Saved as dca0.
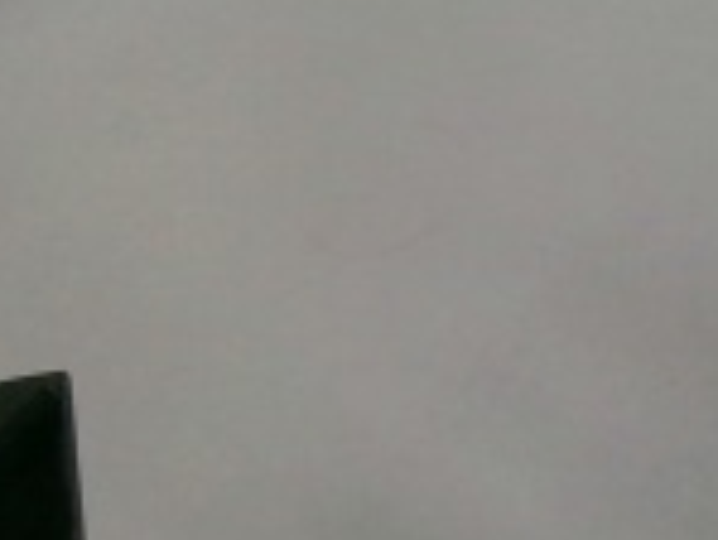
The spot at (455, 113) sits 9 inches from the camera.
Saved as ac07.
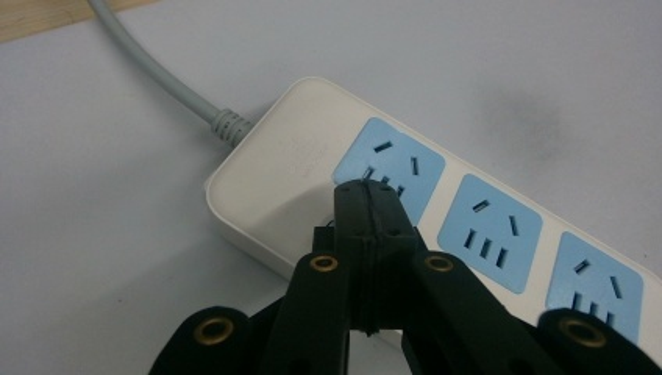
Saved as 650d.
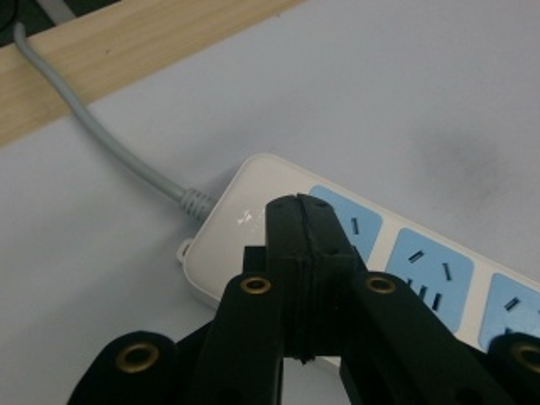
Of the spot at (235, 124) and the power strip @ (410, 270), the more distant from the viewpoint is the spot at (235, 124).
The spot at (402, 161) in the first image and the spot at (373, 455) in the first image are 3 inches apart.
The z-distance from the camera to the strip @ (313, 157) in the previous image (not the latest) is 5 inches.
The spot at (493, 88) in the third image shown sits 10 inches from the camera.
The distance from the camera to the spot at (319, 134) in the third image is 8 inches.
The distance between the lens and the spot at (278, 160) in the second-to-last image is 5 inches.
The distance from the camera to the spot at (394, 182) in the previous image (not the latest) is 5 inches.
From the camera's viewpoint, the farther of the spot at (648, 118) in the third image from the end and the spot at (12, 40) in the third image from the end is the spot at (12, 40) in the third image from the end.
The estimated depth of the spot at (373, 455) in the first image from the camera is 7 inches.
